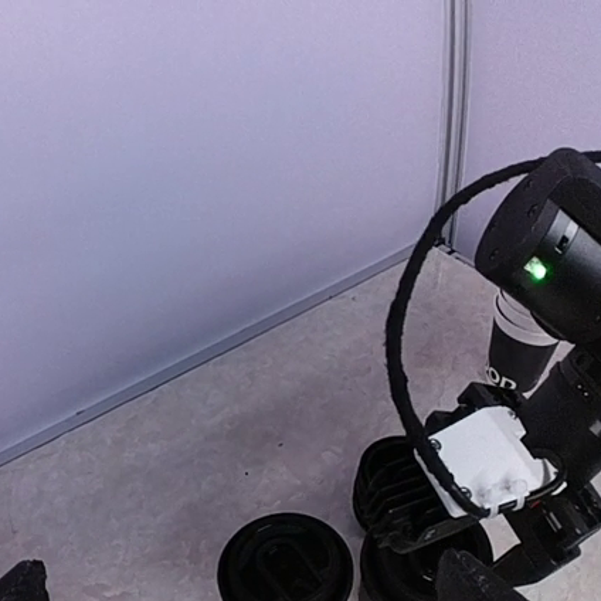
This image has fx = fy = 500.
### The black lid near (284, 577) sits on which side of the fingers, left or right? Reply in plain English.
Right for the black lid near (284, 577).

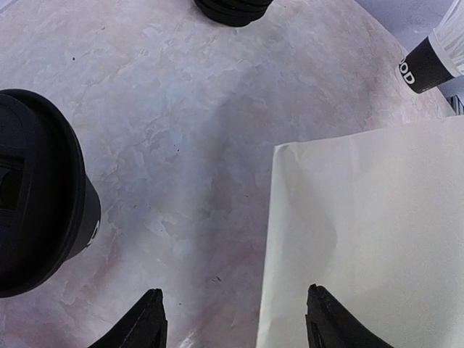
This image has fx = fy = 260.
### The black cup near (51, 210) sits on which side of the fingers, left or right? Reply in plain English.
Left for the black cup near (51, 210).

